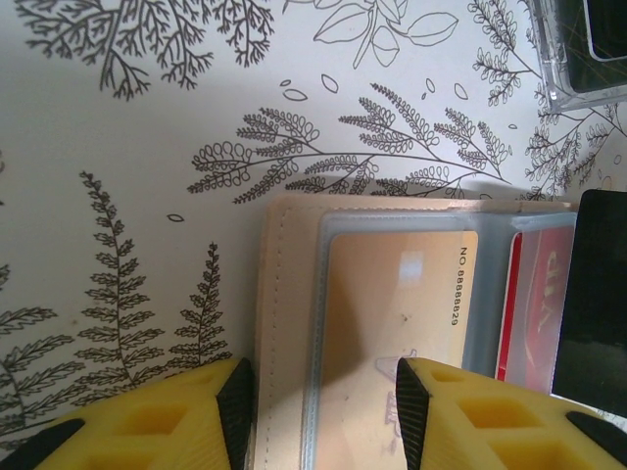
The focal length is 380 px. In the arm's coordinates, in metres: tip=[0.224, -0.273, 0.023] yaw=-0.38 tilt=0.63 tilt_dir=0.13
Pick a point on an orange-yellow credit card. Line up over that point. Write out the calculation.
Orange-yellow credit card: at (399, 288)
Spot straight below the gripper: (321, 372)
Error right in the picture ≈ 0.024 m
Error up in the picture ≈ 0.018 m
Picture right, in the arm's axes = (cos(yaw), sin(yaw)) = (cos(-0.38), sin(-0.38)) = (0.929, -0.371)
Picture up, in the arm's axes = (-sin(yaw), cos(yaw)) = (0.371, 0.929)
Move = error right × picture right + error up × picture up = 0.024 × (0.929, -0.371) + 0.018 × (0.371, 0.929) = (0.029, 0.008) m
Goal = tip + move = (0.224, -0.273) + (0.029, 0.008) = (0.253, -0.265) m
Distance to move = √(0.029² + 0.008²) = 0.030 m
Lined up to begin with (within 0.02 m)? 0.030 ≥ 0.02, so no
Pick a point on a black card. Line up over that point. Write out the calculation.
Black card: at (591, 367)
Spot straight below the gripper: (321, 372)
Error right in the picture ≈ 0.117 m
Error up in the picture ≈ -0.029 m
Picture right, in the arm's axes = (cos(yaw), sin(yaw)) = (cos(-0.38), sin(-0.38)) = (0.929, -0.371)
Picture up, in the arm's axes = (-sin(yaw), cos(yaw)) = (0.371, 0.929)
Move = error right × picture right + error up × picture up = 0.117 × (0.929, -0.371) + (-0.029) × (0.371, 0.929) = (0.098, -0.070) m
Goal = tip + move = (0.224, -0.273) + (0.098, -0.070) = (0.322, -0.343) m
Distance to move = √(0.098² + (-0.070)²) = 0.120 m
Lined up to begin with (within 0.02 m)? 0.120 ≥ 0.02, so no
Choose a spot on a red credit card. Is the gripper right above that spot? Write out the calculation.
Red credit card: at (541, 254)
Spot straight below the gripper: (321, 372)
Error right in the picture ≈ 0.088 m
Error up in the picture ≈ 0.020 m
Picture right, in the arm's axes = (cos(yaw), sin(yaw)) = (cos(-0.38), sin(-0.38)) = (0.929, -0.371)
Picture up, in the arm's axes = (-sin(yaw), cos(yaw)) = (0.371, 0.929)
Move = error right × picture right + error up × picture up = 0.088 × (0.929, -0.371) + 0.020 × (0.371, 0.929) = (0.089, -0.014) m
Goal = tip + move = (0.224, -0.273) + (0.089, -0.014) = (0.313, -0.287) m
Distance to move = √(0.089² + (-0.014)²) = 0.090 m
Lined up (within 0.02 m)? 0.090 ≥ 0.02, so no
